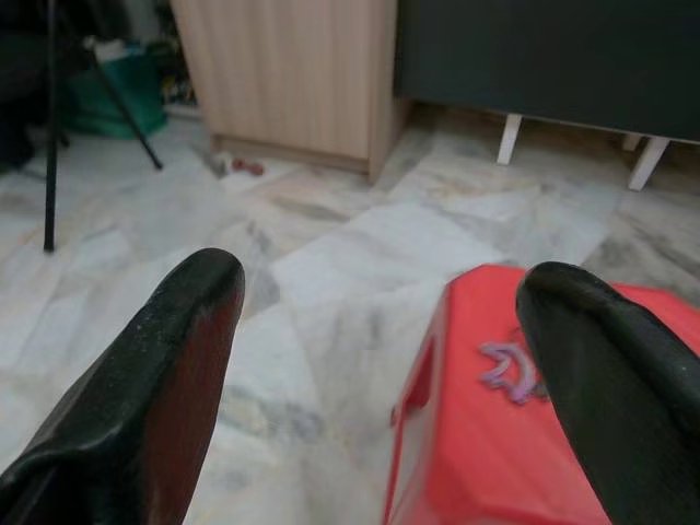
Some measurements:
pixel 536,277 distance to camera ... 10 cm
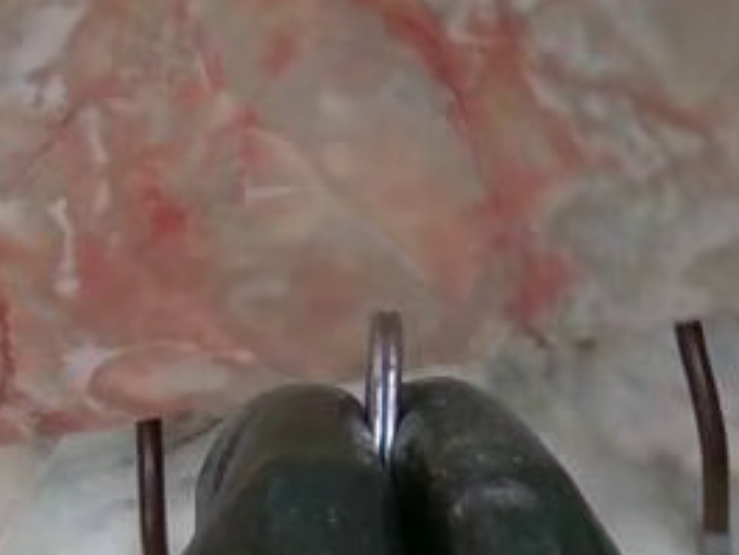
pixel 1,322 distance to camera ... 71 cm
